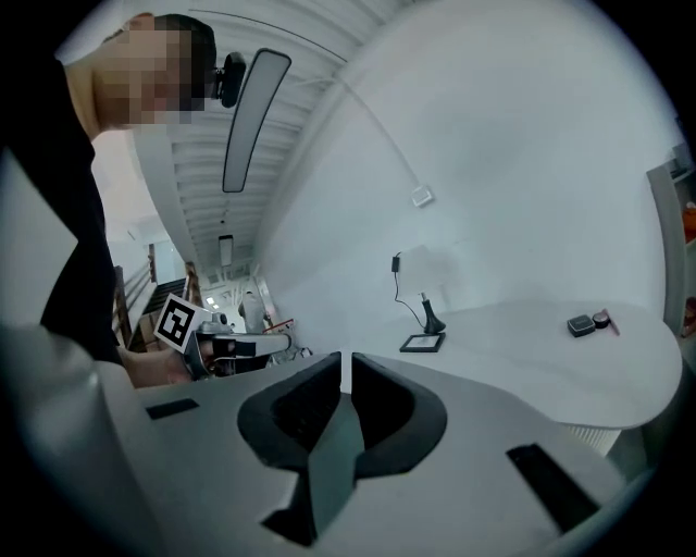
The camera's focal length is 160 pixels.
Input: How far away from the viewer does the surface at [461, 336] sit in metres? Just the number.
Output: 0.49
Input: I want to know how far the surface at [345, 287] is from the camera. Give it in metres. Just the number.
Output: 1.22
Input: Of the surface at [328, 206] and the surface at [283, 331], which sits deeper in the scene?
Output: surface at [283, 331]
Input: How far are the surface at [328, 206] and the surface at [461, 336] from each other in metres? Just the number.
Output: 1.11
